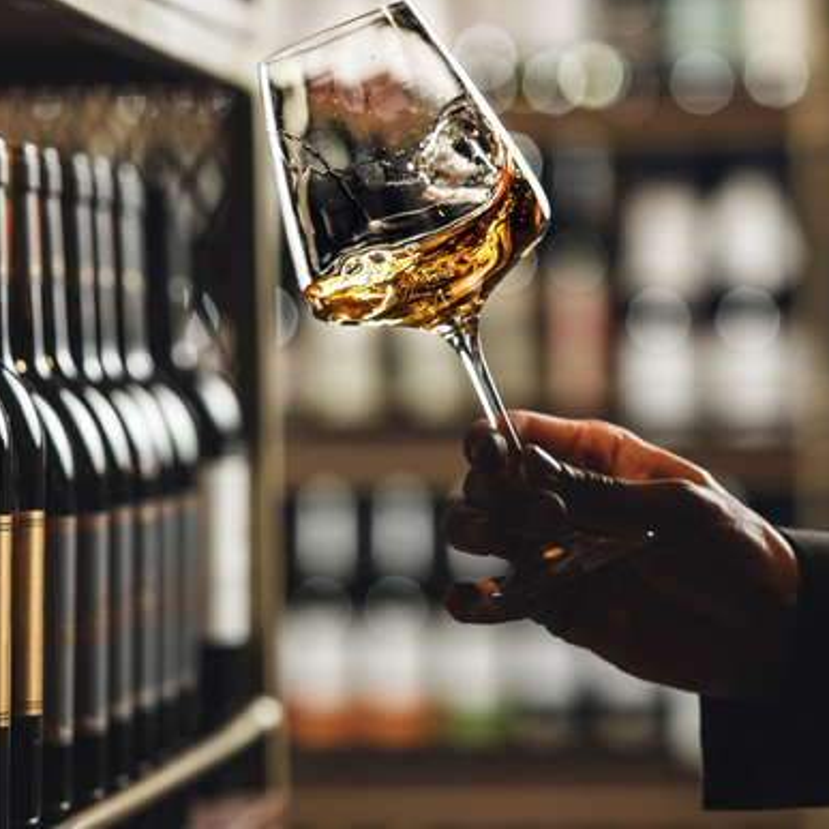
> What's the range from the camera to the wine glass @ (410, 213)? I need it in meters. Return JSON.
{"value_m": 1.02}
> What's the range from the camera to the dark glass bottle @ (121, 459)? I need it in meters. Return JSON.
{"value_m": 1.16}
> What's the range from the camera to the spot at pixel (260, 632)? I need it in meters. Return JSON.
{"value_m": 1.33}
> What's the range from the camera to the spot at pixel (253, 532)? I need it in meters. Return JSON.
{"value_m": 1.33}
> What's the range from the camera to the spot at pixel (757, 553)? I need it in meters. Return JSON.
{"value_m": 1.24}
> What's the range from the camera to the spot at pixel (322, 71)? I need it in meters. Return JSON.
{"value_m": 1.02}
